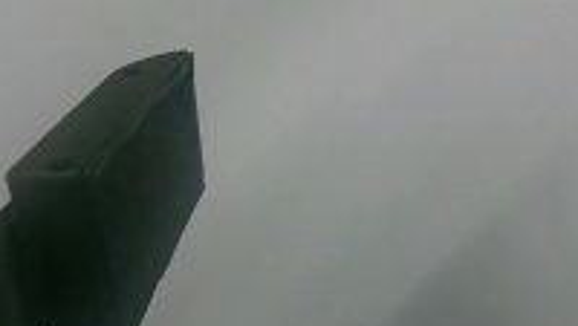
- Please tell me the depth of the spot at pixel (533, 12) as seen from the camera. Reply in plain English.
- In this image, the depth of the spot at pixel (533, 12) is roughly 7 inches.
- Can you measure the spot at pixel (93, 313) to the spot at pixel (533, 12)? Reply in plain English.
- Taking depth into account, the spot at pixel (93, 313) and the spot at pixel (533, 12) are 6 inches apart.
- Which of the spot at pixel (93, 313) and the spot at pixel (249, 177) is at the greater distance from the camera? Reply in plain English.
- Comparing how far the spot at pixel (93, 313) and the spot at pixel (249, 177) are from the camera, the farther is the spot at pixel (249, 177).
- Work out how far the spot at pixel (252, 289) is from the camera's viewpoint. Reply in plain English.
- From the viewpoint of this photo, the spot at pixel (252, 289) is 6 inches away.
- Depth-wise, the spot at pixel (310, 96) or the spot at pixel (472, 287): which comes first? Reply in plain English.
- Comparing the spot at pixel (310, 96) and the spot at pixel (472, 287), the smaller distance from the camera belongs to the spot at pixel (472, 287).
